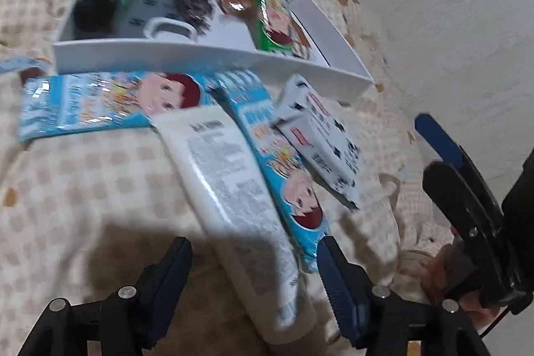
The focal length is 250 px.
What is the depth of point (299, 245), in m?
0.146
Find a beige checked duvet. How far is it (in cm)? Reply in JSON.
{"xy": [68, 217], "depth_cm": 9.5}
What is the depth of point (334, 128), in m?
0.174
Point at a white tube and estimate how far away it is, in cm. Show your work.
Location: (211, 153)
Endpoints: (210, 236), (273, 205)
Apparent size = √((273 - 210)² + (236 - 205)²) = 70 px
True size ≈ 3.6 cm
Distance = focal length × true size / apparent size = 250 × 3.6 / 70 = 12.9 cm
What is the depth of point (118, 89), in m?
0.122
